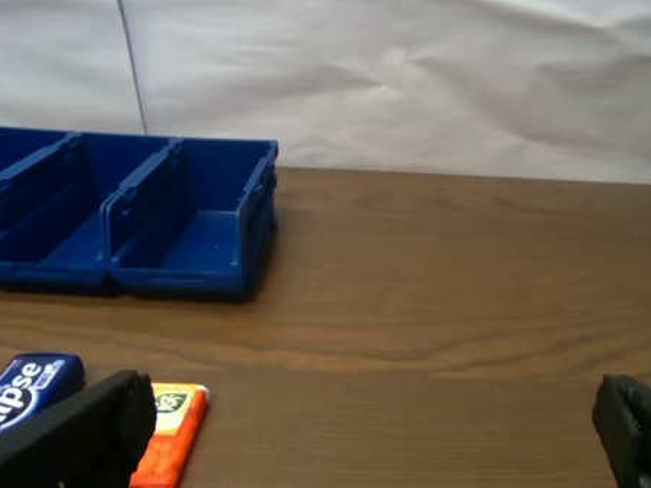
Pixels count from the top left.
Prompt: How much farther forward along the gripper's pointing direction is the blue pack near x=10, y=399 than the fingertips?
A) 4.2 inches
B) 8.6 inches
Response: A) 4.2 inches

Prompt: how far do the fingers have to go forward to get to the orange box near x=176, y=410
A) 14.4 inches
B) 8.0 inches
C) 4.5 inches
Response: C) 4.5 inches

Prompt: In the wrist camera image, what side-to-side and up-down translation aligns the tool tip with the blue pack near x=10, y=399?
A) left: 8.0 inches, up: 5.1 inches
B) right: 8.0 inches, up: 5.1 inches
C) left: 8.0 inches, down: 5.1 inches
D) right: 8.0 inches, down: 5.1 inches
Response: C) left: 8.0 inches, down: 5.1 inches

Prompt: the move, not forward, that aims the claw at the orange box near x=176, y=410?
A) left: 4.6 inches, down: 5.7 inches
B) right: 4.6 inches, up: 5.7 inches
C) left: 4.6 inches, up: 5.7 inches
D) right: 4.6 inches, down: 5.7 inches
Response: A) left: 4.6 inches, down: 5.7 inches

